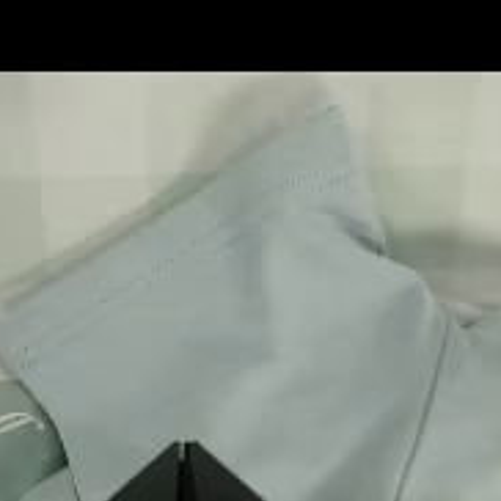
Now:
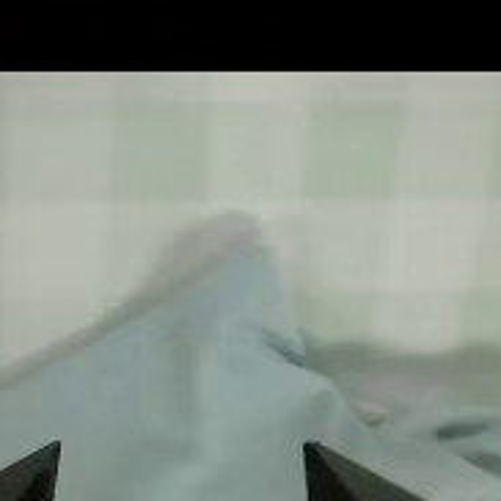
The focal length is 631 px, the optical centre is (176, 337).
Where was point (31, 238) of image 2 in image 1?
[69, 110]
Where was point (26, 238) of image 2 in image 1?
[63, 111]
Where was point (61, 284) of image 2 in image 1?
[104, 166]
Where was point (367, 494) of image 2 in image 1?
on the gripper
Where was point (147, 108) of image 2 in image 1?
out of view
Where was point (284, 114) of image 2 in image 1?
out of view
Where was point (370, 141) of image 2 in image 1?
out of view
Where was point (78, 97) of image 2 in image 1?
out of view
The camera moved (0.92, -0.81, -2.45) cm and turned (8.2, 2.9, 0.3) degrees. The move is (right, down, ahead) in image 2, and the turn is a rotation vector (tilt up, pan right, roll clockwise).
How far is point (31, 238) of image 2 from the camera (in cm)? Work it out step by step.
In image 1: (69, 110)
Lens distortion: small
With the camera's turn undone = (69, 110) rotated by (-8.2, -2.9, -0.3) degrees = (40, 207)
Shift in y = 207 - 238 = -31 px
Pixels from centre = 207 - 337 = -130 px
Depth = (focal length · move down - pixels from centre · move ahead) / shift = (631 · (-0.81) - (-130) · (-2.45)) / (-31) = (-511.11 - 318.5) / (-31) = -829.61 / (-31) = 26.8 cm
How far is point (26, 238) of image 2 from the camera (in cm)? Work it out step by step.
In image 1: (63, 111)
Lens distortion: small
With the camera's turn undone = (63, 111) rotated by (-8.2, -2.9, -0.3) degrees = (34, 207)
Shift in y = 207 - 238 = -31 px
Pixels from centre = 207 - 337 = -130 px
Depth = (focal length · move down - pixels from centre · move ahead) / shift = (631 · (-0.81) - (-130) · (-2.45)) / (-31) = (-511.11 - 318.5) / (-31) = -829.61 / (-31) = 26.8 cm
